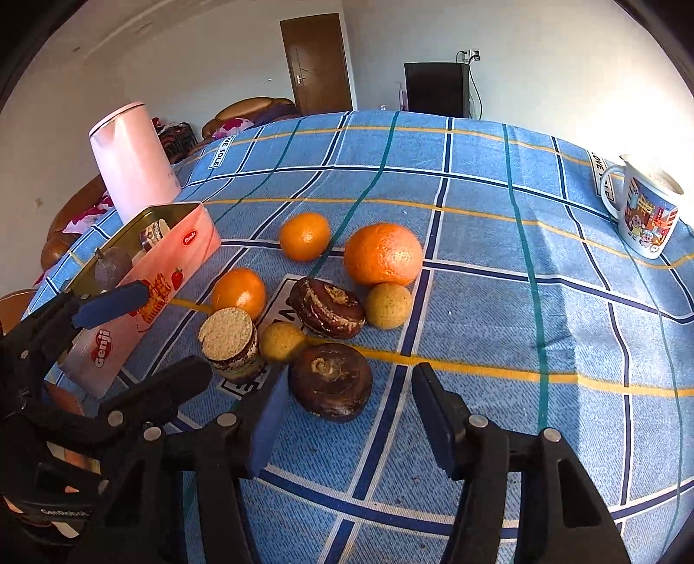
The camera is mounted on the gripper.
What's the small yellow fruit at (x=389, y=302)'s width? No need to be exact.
1 inch or so.
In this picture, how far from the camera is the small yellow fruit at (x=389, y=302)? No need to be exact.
Approximately 5 inches.
